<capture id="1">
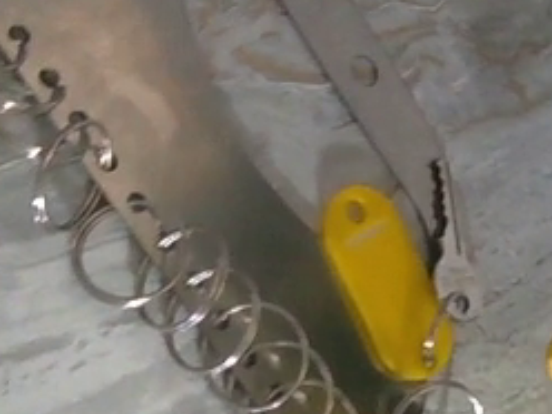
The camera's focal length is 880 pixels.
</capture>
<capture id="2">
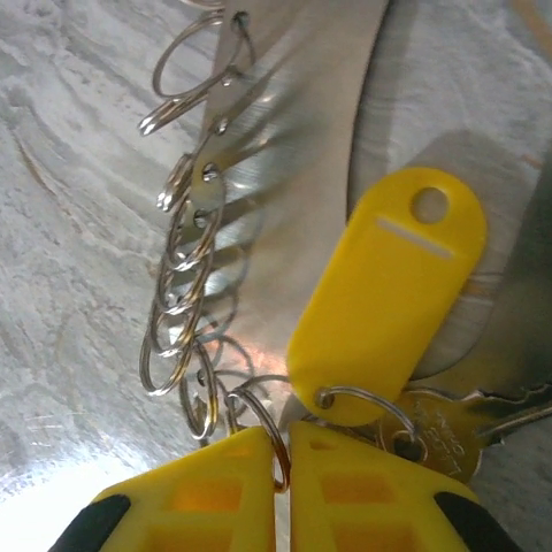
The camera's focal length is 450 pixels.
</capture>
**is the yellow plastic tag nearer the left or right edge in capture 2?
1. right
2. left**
1

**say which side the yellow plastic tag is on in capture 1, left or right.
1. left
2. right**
2

